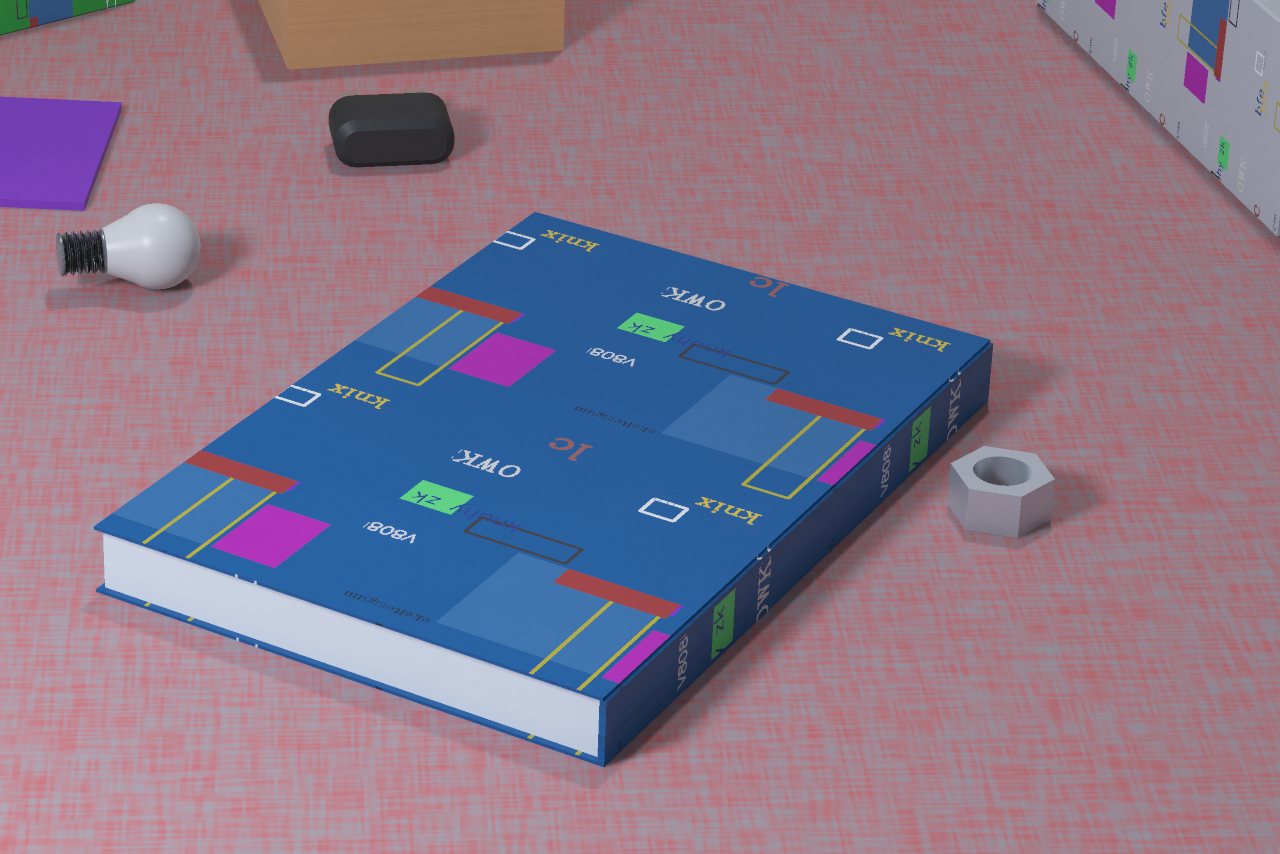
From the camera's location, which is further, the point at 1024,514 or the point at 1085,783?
the point at 1024,514

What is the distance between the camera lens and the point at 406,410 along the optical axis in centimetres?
110.2

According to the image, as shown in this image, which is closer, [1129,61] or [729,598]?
[729,598]

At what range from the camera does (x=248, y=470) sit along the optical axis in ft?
3.509

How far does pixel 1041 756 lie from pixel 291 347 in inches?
11.61

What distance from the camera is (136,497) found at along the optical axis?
105.5 cm

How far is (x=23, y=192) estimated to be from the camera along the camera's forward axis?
1257 mm

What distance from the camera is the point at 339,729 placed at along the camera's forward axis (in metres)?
0.996

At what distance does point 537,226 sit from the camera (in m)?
1.209

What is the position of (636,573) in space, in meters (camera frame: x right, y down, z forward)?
(-0.001, 0.039, 1.029)

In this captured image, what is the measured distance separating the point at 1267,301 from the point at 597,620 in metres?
0.315

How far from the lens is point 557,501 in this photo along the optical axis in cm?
106.1

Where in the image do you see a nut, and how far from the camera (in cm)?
(1000, 491), 108.8 cm

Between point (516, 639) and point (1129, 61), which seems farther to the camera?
point (1129, 61)

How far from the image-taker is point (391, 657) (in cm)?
100.9

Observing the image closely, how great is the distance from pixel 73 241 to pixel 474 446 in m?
0.178

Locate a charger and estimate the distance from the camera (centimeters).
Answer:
(391, 129), 128.1 centimeters

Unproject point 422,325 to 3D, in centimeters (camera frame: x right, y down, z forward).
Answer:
(-6.4, -3.0, 114.8)

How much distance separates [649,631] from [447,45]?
41.4cm
